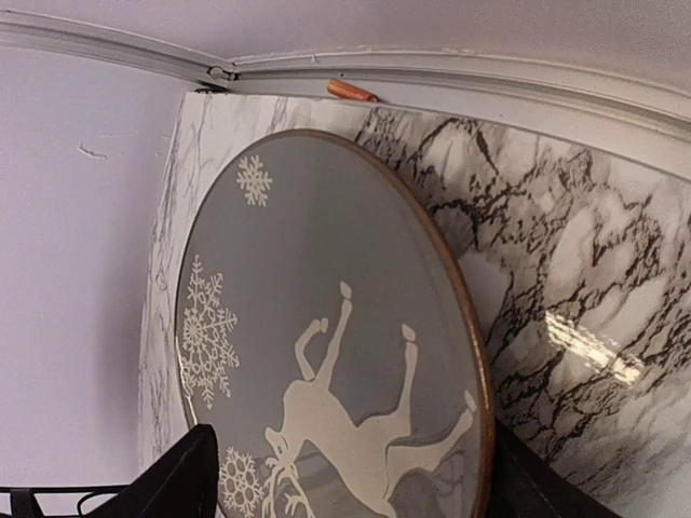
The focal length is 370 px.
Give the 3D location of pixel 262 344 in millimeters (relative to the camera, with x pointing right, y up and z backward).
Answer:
(-35, -42, -173)

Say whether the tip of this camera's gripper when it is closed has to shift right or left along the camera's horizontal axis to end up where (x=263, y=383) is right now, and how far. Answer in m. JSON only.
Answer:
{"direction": "left", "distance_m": 0.036}

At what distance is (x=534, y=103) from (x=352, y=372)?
0.432 feet

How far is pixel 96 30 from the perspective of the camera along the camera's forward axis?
26.1cm

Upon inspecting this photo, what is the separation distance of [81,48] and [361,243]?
0.362m

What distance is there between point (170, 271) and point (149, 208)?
0.397 feet

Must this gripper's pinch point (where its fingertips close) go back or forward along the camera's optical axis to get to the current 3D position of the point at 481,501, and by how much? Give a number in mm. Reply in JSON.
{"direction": "back", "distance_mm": 17}

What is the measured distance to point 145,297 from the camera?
1.306 ft

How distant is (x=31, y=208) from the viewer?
306 mm

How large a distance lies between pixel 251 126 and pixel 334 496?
20.2 cm

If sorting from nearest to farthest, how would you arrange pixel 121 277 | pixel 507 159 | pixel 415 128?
pixel 507 159
pixel 415 128
pixel 121 277

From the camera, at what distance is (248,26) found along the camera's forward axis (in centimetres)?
23.0

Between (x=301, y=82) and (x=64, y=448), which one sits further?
(x=64, y=448)

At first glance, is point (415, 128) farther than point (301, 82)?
No

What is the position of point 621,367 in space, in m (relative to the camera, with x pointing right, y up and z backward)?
(0.070, -0.027, -0.070)

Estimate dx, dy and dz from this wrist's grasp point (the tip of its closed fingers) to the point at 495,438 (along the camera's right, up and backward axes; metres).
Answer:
(0.038, 0.007, 0.015)

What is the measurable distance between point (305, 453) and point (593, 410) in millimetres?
114

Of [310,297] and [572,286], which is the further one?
[310,297]

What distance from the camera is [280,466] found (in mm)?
156

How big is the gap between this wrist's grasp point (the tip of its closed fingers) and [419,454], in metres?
0.024

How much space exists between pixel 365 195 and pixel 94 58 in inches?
14.31

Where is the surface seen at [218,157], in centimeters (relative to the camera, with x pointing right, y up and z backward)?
(-8.4, 7.1, -25.0)

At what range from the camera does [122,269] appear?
397mm

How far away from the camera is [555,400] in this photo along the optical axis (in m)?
0.082

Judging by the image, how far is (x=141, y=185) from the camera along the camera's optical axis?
0.379 meters

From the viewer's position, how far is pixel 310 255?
142 mm

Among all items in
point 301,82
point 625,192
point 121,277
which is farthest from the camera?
point 121,277
